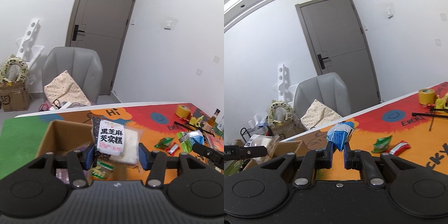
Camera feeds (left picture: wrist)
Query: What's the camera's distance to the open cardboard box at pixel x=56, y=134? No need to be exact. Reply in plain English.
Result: Roughly 275 mm from the viewpoint.
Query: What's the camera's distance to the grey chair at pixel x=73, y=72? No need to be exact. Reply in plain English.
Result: Roughly 961 mm from the viewpoint.
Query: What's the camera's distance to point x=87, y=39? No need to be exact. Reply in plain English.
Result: Roughly 1587 mm from the viewpoint.
